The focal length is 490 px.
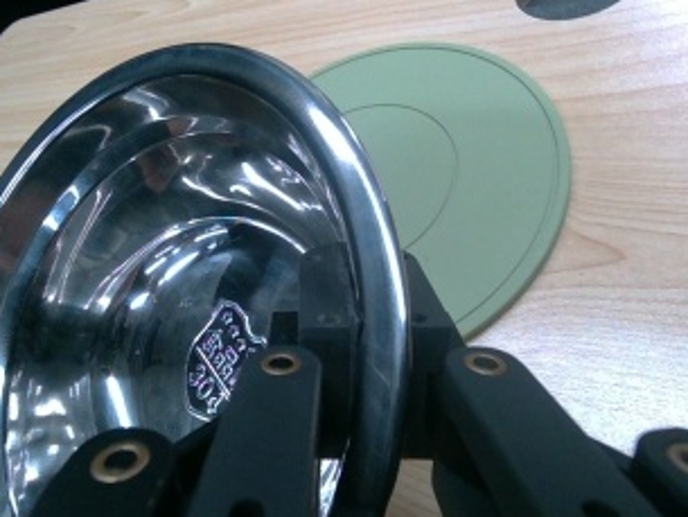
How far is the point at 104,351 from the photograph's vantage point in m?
0.136

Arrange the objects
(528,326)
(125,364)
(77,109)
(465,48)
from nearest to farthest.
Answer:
(77,109) < (125,364) < (528,326) < (465,48)

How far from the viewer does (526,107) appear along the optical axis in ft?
0.635

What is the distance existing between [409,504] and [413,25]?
214mm

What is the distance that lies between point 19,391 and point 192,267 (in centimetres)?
5.5

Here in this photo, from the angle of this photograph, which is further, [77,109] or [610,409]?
[610,409]

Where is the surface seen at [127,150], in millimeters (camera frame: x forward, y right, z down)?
(124, -57, -28)

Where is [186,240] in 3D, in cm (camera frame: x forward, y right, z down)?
(13.6, -4.5, -0.5)

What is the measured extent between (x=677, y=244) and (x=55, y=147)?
17.8 cm

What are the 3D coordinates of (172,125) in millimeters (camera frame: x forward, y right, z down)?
(117, -42, -32)

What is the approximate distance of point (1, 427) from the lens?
0.376 feet

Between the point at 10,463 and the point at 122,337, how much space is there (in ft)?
0.132

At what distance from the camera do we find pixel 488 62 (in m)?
0.211

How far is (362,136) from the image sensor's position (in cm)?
21.9

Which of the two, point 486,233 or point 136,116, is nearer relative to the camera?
point 136,116

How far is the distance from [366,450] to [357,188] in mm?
38

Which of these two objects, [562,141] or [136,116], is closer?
[136,116]

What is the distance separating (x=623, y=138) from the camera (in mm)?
176

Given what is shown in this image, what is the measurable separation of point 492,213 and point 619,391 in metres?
0.068

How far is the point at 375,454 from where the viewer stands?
2.63 inches

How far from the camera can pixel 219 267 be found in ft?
0.428

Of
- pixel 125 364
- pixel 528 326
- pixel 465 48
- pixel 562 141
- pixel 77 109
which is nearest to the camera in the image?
pixel 77 109

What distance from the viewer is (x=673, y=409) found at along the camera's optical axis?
5.34 inches
